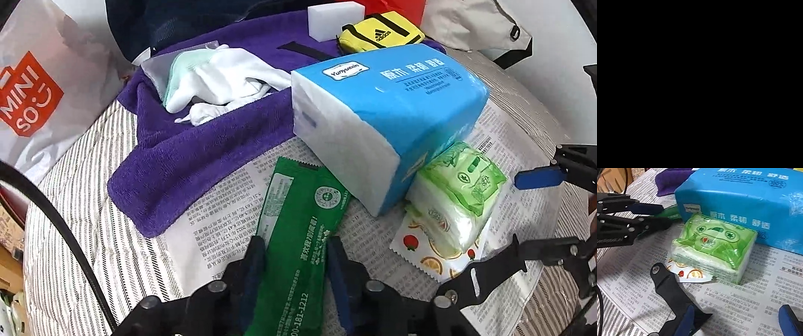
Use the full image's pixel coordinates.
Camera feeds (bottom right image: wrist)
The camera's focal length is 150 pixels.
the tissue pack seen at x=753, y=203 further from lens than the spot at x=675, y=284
no
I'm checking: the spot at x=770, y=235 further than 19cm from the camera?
no
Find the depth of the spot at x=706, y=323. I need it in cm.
About 12cm from the camera.
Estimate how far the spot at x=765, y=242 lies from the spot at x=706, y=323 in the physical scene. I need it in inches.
approx 4in
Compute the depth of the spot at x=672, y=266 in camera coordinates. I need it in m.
About 0.17m.
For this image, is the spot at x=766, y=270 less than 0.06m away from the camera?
no
